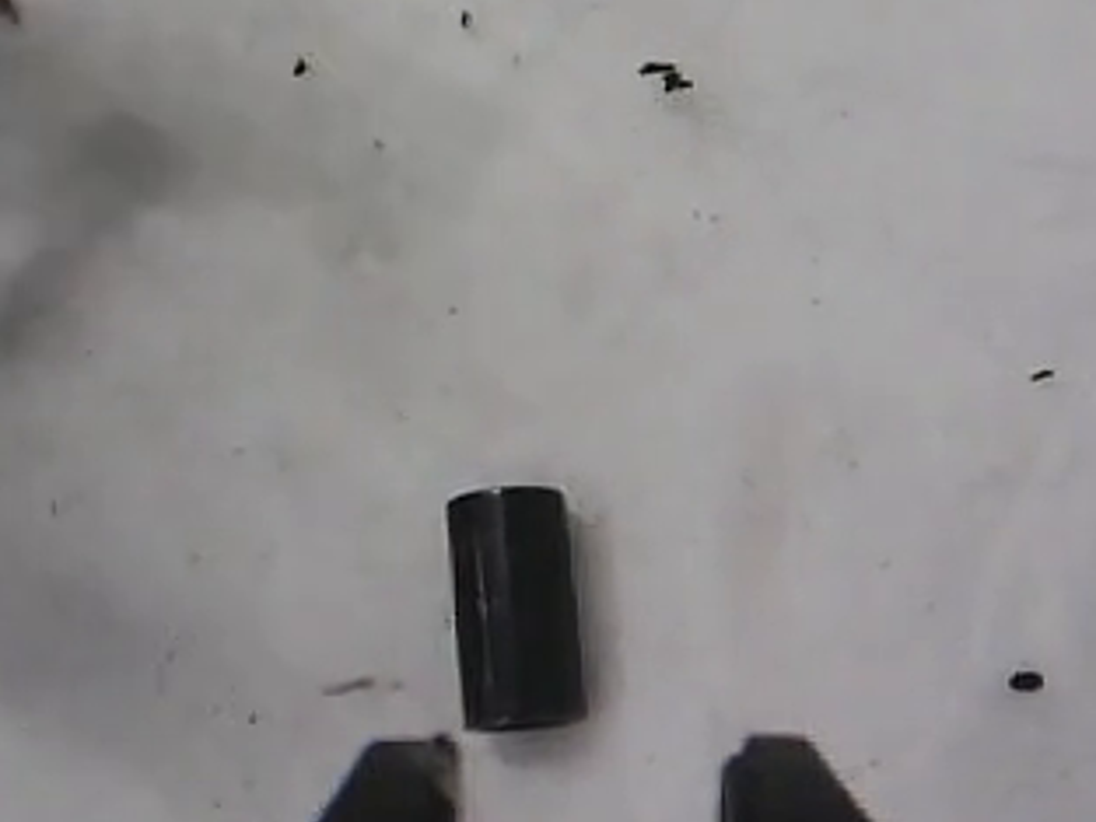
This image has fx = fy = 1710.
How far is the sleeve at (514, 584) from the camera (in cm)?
24.4
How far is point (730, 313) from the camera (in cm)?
26.6
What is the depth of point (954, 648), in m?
0.248
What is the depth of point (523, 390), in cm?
26.9
